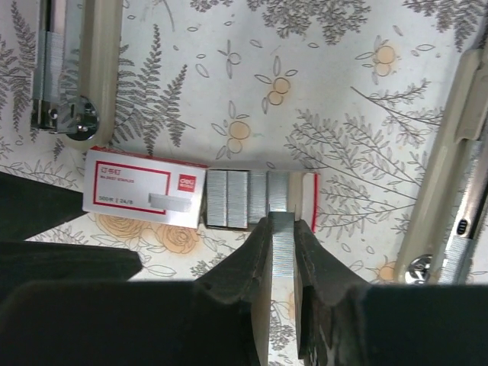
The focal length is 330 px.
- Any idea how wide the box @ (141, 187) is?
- 4.0 cm.
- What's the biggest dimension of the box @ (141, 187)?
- 6.8 cm.
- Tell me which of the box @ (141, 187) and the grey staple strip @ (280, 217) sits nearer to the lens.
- The grey staple strip.
